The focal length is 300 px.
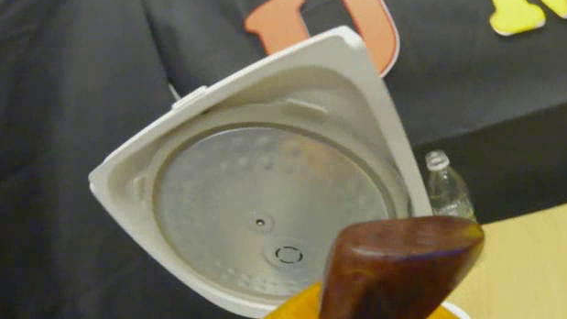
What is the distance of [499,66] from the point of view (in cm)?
40.1

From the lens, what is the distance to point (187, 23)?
23.38 inches

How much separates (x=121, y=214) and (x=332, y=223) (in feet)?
0.475

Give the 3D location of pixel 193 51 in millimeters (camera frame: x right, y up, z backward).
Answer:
(-215, 268, -604)

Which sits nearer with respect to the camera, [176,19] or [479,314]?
[479,314]

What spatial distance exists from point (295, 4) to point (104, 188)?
0.544m

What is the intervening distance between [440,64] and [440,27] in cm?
8.4

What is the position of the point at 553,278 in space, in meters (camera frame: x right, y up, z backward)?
(0.362, -0.196, -0.246)

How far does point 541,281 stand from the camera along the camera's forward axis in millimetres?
256

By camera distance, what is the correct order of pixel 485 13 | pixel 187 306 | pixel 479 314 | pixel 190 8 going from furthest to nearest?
pixel 187 306
pixel 190 8
pixel 485 13
pixel 479 314

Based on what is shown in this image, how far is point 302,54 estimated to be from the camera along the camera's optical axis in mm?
135

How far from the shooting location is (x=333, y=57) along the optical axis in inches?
5.25

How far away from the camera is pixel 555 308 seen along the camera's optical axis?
202 millimetres

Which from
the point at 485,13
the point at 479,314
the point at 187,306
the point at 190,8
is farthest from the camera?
the point at 187,306

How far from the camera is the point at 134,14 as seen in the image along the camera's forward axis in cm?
62.1

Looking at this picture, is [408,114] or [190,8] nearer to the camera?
[408,114]

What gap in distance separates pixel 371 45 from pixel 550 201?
1.703 ft

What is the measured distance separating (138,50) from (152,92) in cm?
13.8

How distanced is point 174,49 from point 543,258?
0.866 metres

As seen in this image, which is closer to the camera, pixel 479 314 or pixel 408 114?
pixel 479 314

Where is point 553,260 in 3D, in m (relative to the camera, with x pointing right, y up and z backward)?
(0.388, -0.177, -0.272)

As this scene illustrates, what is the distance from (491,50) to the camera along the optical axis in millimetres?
400

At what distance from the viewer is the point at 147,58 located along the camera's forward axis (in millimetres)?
630
